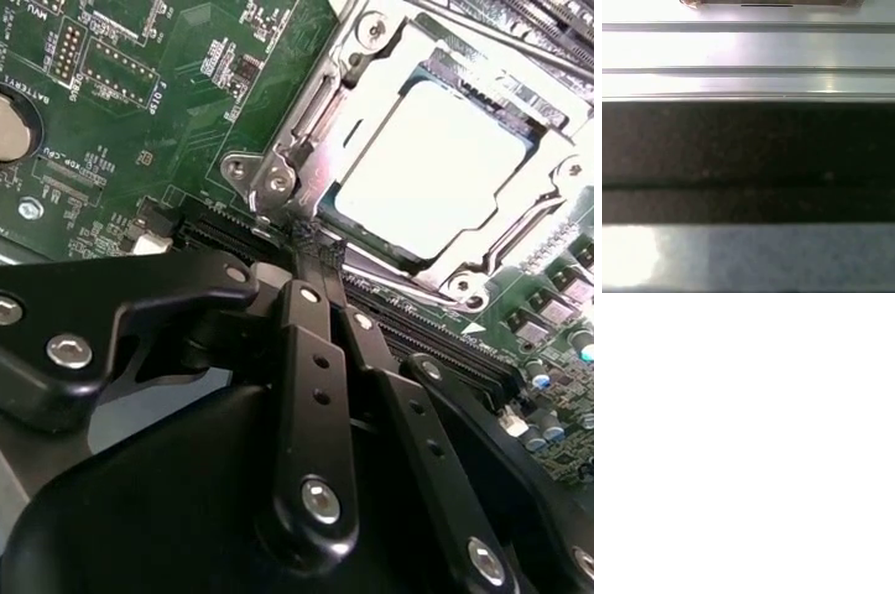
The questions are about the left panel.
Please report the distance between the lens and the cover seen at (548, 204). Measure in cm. around 14.9 centimeters
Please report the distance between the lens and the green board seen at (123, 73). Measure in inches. around 5.2 inches
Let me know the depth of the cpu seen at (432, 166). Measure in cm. around 13.9 centimeters
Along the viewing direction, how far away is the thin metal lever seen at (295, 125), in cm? around 13.5 centimeters
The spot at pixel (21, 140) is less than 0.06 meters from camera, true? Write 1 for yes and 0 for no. 0
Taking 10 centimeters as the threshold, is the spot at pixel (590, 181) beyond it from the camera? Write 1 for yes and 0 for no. 1
